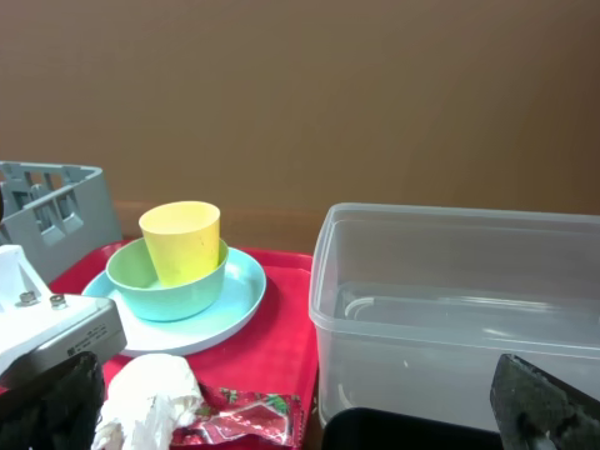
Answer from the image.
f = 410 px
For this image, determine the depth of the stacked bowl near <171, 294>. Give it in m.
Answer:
0.357
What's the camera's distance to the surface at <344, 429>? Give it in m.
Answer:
0.246
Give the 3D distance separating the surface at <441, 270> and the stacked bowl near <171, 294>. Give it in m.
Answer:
0.257
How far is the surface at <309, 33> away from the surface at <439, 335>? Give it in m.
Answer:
0.439
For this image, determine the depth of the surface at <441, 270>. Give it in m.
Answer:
0.400
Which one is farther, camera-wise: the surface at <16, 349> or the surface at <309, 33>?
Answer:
surface at <309, 33>
